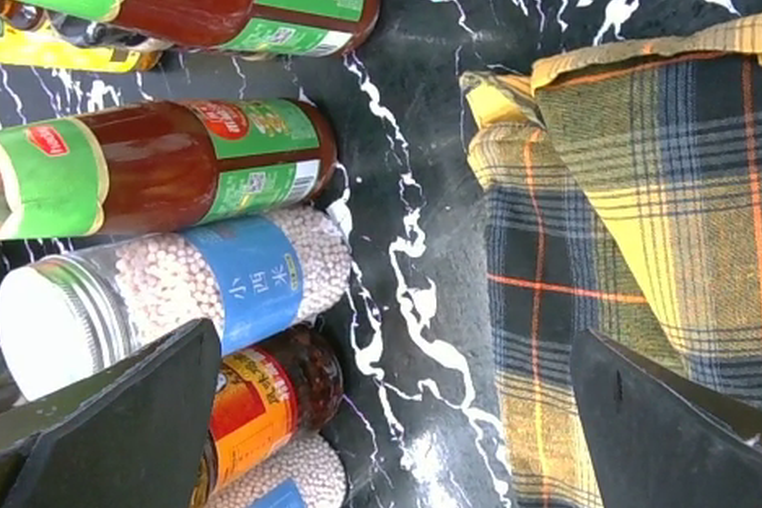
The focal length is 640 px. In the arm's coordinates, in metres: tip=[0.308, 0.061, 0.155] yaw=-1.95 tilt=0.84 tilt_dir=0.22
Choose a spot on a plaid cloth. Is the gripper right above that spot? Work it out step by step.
Plaid cloth: pixel (699, 194)
Going straight down, the gripper lands at: (555, 253)
Gap right in the image ~ 0.052 m
Gap up in the image ~ 0.028 m
Image right, in the arm's axes = (cos(yaw), sin(yaw)) = (cos(-1.95), sin(-1.95)) = (-0.370, -0.929)
Image up, in the arm's axes = (-sin(yaw), cos(yaw)) = (0.929, -0.370)
Move = gap right * image right + gap up * image up = 0.052 * (-0.370, -0.929) + 0.028 * (0.929, -0.370) = (0.007, -0.059) m
Goal = tip + move = (0.308, 0.061) + (0.007, -0.059) = (0.315, 0.002) m
Length of the move = sqrt(0.007**2 + (-0.059)**2) = 0.059 m
Lined up (within 0.02 m)? 0.059 >= 0.02, so no
